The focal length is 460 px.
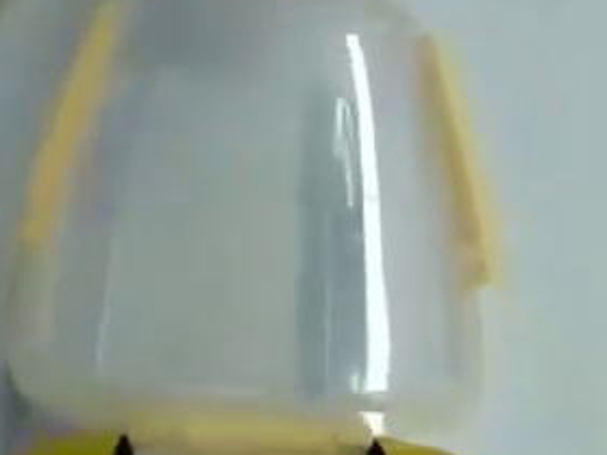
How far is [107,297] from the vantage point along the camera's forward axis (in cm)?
18.5

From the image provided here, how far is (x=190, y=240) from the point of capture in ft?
0.674

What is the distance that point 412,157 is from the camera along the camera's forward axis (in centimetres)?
25.7

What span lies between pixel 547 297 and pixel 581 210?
0.084 m

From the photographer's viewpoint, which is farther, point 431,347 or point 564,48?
point 564,48

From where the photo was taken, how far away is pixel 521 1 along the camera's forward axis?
0.405 metres

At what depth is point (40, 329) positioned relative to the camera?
0.560 feet

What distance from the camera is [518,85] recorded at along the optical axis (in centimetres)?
32.2

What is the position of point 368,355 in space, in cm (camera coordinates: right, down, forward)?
(3.0, 5.7, 19.8)

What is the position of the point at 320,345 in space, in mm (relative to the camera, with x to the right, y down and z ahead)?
(8, 51, 196)

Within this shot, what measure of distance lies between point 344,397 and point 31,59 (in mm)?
267

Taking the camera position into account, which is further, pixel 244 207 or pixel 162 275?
pixel 244 207

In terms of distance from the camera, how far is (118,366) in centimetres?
17.2

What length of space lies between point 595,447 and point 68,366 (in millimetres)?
275

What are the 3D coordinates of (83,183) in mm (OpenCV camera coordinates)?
(-108, -22, 207)

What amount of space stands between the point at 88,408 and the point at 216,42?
22.4 centimetres

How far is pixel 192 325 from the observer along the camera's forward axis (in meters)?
0.188

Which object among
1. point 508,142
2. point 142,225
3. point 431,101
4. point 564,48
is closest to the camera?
point 431,101

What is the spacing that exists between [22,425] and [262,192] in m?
0.156

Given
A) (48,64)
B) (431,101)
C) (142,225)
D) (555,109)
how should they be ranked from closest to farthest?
1. (431,101)
2. (142,225)
3. (48,64)
4. (555,109)

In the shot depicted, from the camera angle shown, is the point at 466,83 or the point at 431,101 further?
the point at 466,83

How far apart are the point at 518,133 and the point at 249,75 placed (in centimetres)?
18.8

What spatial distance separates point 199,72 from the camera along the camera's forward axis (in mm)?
256
